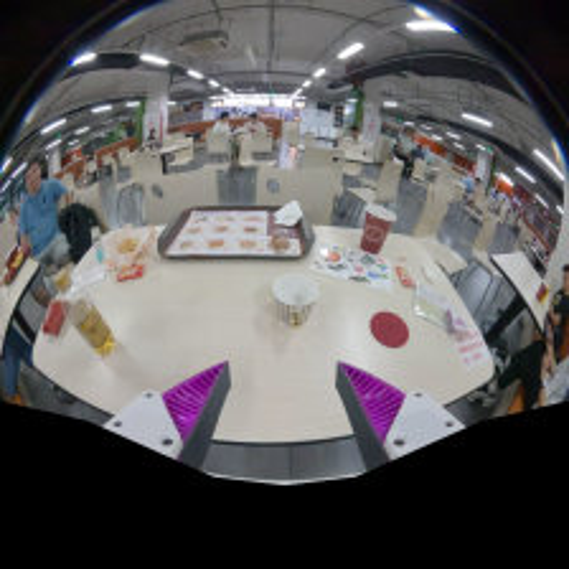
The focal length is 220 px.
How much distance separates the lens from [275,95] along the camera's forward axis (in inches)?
202.19

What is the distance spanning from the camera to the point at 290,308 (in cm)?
36.7

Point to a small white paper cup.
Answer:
[295, 301]

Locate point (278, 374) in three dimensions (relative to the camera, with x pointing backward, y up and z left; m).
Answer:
(-0.327, -0.143, 0.012)

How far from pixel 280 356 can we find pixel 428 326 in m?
0.336

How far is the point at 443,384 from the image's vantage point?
30.7cm

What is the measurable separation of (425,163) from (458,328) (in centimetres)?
451.6

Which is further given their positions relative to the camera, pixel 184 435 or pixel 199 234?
pixel 199 234

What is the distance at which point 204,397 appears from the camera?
10.0cm

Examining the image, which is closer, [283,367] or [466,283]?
[283,367]

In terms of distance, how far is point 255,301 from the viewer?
43.9cm

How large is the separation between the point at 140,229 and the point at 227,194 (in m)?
2.495

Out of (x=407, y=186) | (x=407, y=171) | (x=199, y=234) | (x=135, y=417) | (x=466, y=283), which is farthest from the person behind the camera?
(x=407, y=171)

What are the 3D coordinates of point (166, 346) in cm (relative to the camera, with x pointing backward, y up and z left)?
(-33.7, -11.1, 20.9)

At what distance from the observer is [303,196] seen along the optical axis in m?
0.892

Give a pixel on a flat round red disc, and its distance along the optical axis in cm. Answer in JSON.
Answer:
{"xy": [389, 328], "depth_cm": 40.8}

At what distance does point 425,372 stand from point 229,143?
155.05 inches

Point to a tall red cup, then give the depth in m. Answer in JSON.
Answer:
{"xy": [377, 229], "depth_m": 0.550}

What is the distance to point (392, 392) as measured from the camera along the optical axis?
9.6 cm

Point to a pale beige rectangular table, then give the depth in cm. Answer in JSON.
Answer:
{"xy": [229, 344], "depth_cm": 35.9}

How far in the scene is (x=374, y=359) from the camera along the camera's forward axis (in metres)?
0.355
